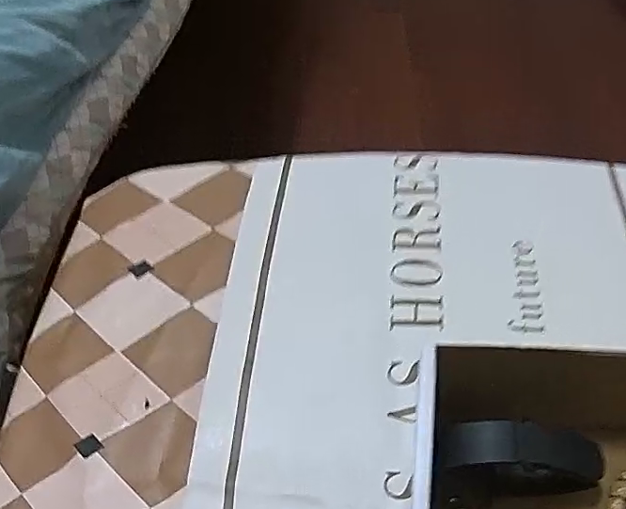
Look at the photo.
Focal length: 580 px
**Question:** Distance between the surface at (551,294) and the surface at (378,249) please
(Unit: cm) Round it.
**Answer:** 10 cm

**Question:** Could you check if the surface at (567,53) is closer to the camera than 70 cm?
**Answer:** no

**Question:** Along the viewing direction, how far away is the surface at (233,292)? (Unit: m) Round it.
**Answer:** 0.34 m

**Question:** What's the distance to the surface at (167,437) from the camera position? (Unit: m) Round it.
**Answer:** 0.28 m

